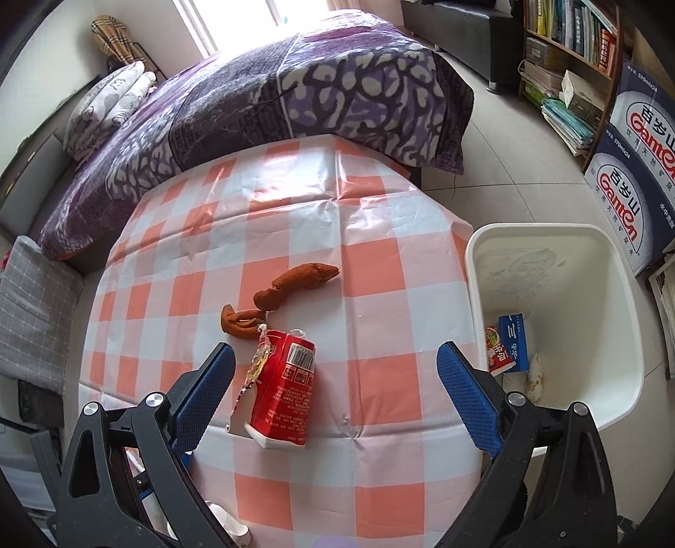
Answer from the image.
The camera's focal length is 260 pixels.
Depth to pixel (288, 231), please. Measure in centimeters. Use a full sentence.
Along the camera's viewing axis, pixel (288, 231) is 28.0 cm out.
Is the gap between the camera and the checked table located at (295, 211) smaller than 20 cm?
no
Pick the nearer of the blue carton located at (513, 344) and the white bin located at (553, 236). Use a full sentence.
Between the blue carton located at (513, 344) and the white bin located at (553, 236), the lens is nearest to the white bin.
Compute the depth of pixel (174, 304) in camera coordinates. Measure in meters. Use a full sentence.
From where the picture was taken, pixel (174, 304) is about 0.279 m away.
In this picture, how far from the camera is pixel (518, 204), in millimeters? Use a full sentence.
The z-distance from the camera to pixel (518, 204) is 518 mm.
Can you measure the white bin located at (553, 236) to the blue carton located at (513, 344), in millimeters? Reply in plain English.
Straight-line distance, the white bin located at (553, 236) to the blue carton located at (513, 344): 224 mm.
